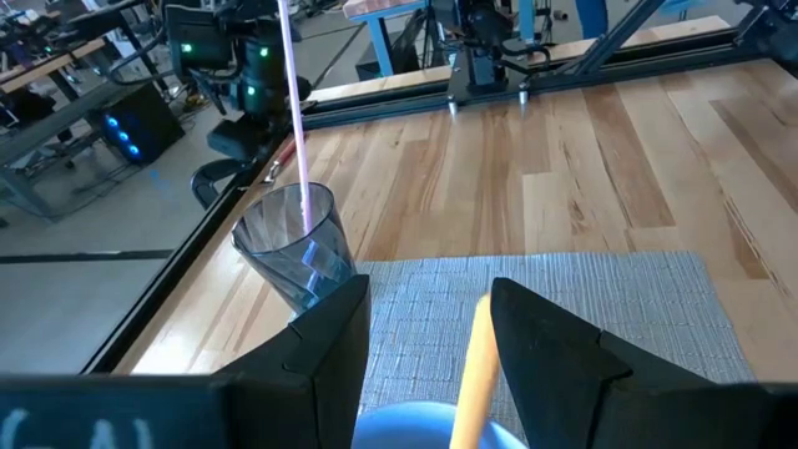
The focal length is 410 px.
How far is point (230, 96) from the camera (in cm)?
51.4
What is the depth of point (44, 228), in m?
3.11
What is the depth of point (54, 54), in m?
2.89
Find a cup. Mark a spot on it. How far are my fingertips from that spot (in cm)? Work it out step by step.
Where the fingertips would meet: at (439, 298), depth ≈ 11.0 cm
Cup: at (297, 243), depth ≈ 32.2 cm
Forward = object depth − fingertip depth = 32.2 − 11.0 = 21.2 cm
Right of the fingertips ≈ -9.3 cm
Down from the fingertips ≈ -0.6 cm
Total distance = √(forward² + right² + down²) = √(21.2² + (-9.3)² + (-0.6)²) = 23.2 cm
